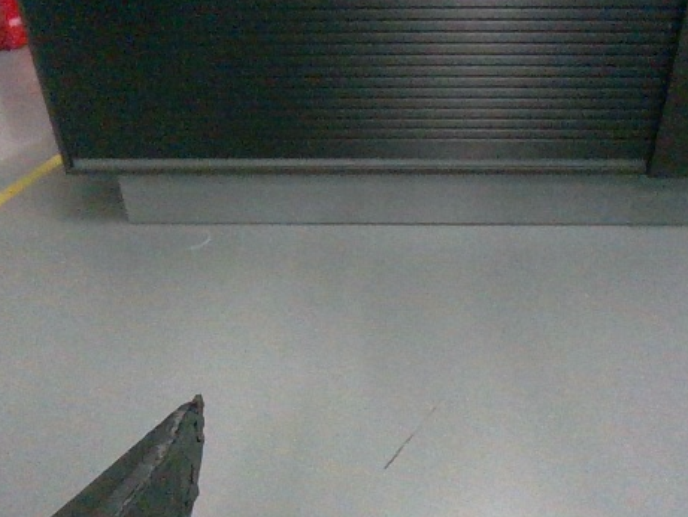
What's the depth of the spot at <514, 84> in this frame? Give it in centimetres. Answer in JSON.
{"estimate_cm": 122.9}
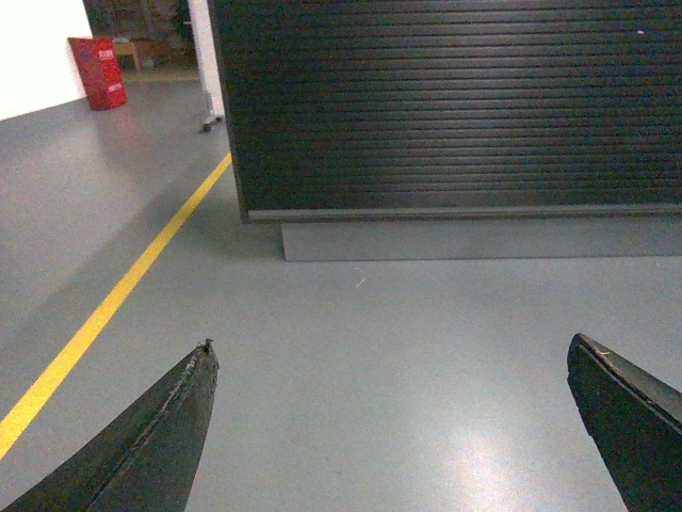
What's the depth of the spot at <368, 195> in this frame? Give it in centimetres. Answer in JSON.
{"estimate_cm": 110.0}
